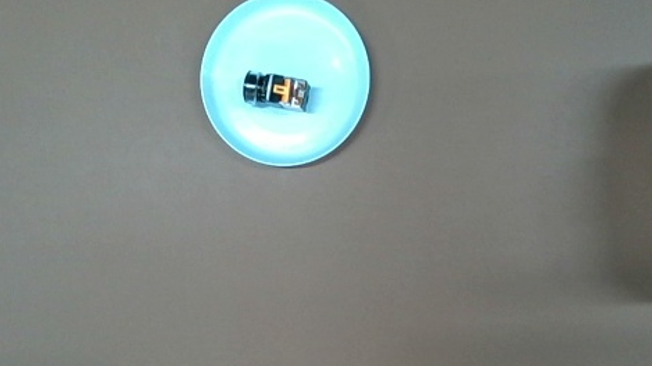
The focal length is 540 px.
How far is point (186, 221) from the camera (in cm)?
62.1
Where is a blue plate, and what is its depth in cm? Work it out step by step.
Pixel: (292, 35)
Endpoints: (224, 139), (346, 18)
Size in pixels = √((346 - 224)² + (139 - 18)²) = 172 px
True size ≈ 18.5 cm
Depth = focal length · true size / size in pixels = 540 · 18.5 / 172 = 58.1 cm
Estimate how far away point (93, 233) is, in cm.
63.1
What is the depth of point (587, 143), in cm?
58.0
